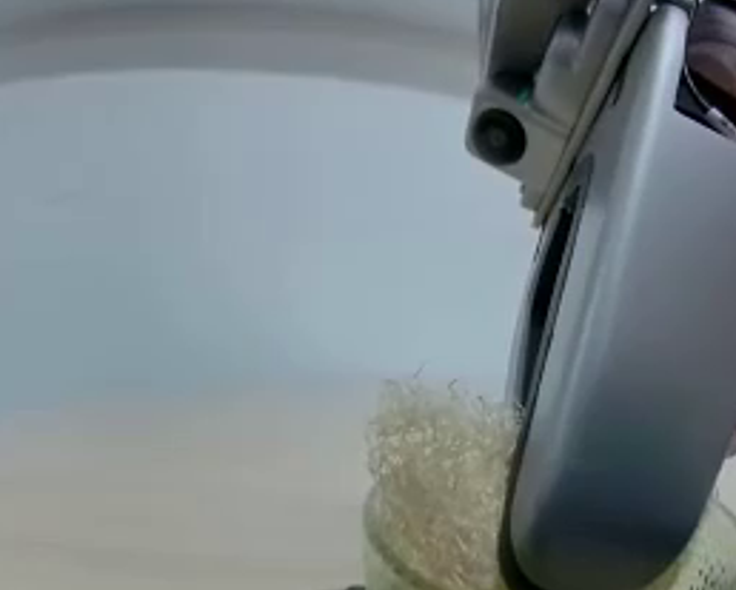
Estimate how far the spot at pixel (420, 257) lies from the spot at pixel (201, 275) in the physical scene. Report lengths in cm. roughly 39.6 centimetres
I'd like the distance from the camera to the spot at pixel (175, 565). Report lengths in cm. Approximately 22.2 centimetres.
The spot at pixel (346, 394) is how far from the spot at pixel (175, 565) (cm)? It comes to 41.5 centimetres.
If you measured from the camera, how much farther would the spot at pixel (278, 289) be than the spot at pixel (617, 525) (cm)? The spot at pixel (278, 289) sits 76.5 centimetres further back.
Would you say the spot at pixel (420, 257) lies more than 50 centimetres from where the camera is? True or false? true
